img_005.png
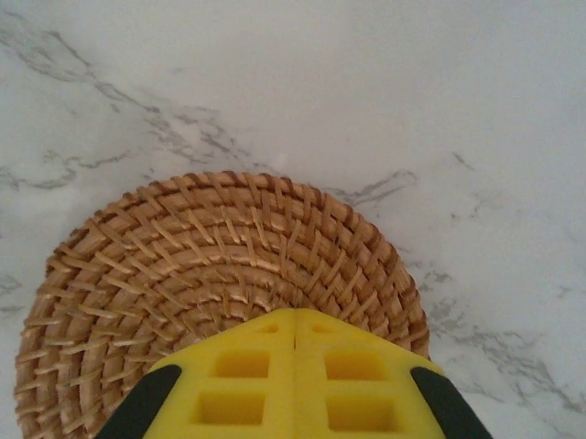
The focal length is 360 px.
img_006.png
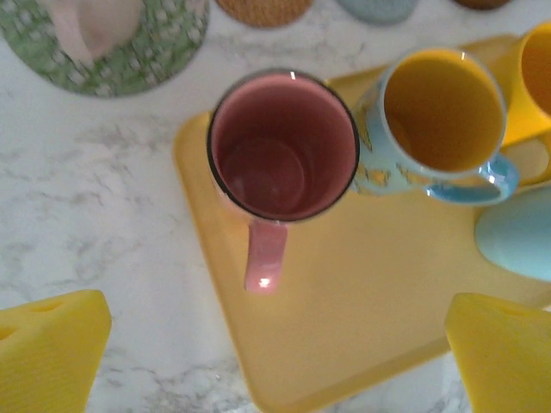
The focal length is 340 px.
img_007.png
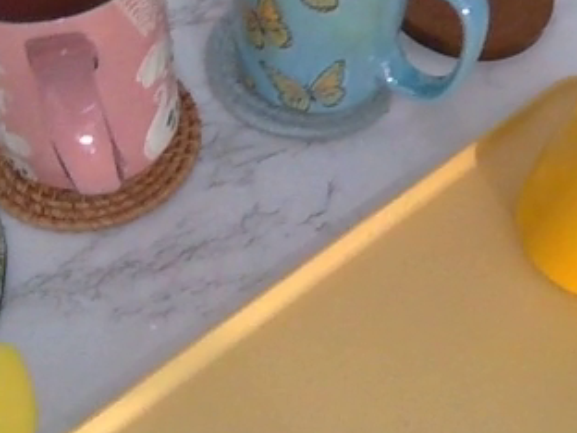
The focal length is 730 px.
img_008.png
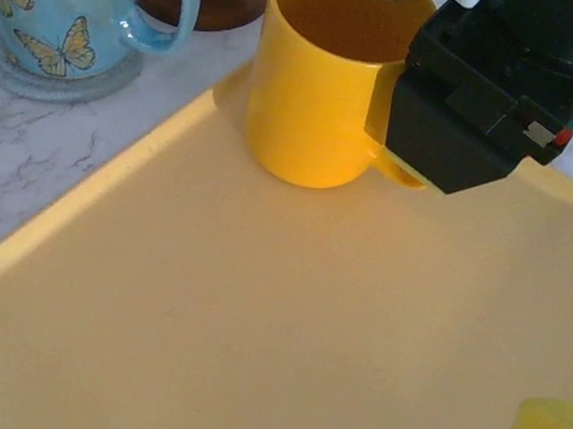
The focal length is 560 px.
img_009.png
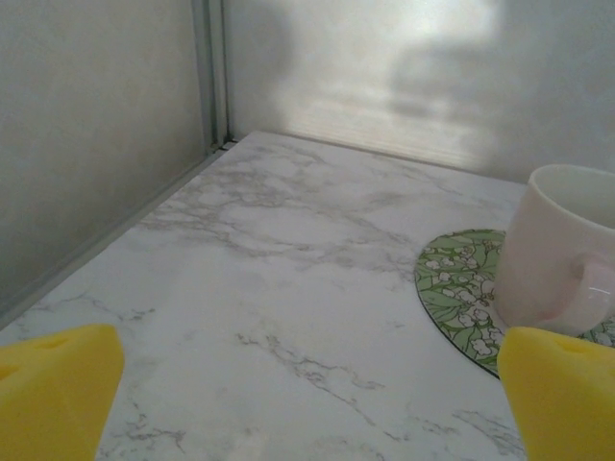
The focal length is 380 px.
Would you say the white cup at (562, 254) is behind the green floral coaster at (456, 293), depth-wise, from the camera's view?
No

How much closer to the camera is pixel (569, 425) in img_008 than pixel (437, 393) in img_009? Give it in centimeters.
14.1 cm

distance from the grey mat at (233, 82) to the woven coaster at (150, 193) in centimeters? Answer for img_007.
7.7 cm

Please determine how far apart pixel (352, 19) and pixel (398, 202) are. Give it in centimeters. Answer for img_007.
9.2 cm

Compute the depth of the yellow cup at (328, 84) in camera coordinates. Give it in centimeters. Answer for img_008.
25.3 cm

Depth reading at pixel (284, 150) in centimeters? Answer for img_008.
29.9 cm

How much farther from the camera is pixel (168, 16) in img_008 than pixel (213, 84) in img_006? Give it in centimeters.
8.0 cm

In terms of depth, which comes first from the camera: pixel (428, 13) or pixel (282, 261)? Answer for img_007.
Pixel (282, 261)

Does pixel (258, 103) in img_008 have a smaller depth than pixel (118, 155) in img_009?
Yes

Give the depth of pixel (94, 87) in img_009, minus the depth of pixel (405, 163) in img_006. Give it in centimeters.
12.4 cm

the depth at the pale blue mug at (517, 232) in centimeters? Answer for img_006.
26.7 cm

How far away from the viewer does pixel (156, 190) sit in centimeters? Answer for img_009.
41.5 cm

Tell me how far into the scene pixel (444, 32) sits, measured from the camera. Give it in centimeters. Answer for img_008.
21.1 cm

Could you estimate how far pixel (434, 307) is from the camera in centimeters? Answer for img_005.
10.2 cm

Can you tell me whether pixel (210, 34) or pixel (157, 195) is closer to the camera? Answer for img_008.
Pixel (157, 195)

